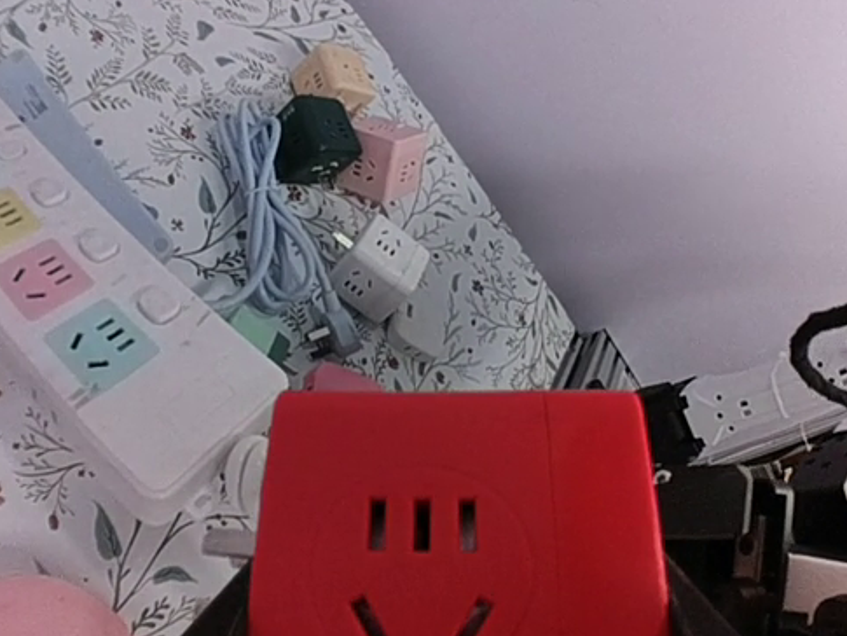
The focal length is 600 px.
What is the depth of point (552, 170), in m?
0.774
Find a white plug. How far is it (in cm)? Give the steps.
Location: (379, 271)
Opposite edges: (338, 236), (408, 294)
Size in the image = √((408 - 338)² + (294 - 236)²) = 91 px
Real size ≈ 7.3 cm
Distance = focal length · real size / size in the image = 600 · 7.3 / 91 = 48.1 cm
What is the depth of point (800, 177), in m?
0.649
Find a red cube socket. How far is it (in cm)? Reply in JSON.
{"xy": [460, 551], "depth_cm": 7.7}
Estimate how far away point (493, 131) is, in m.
0.785
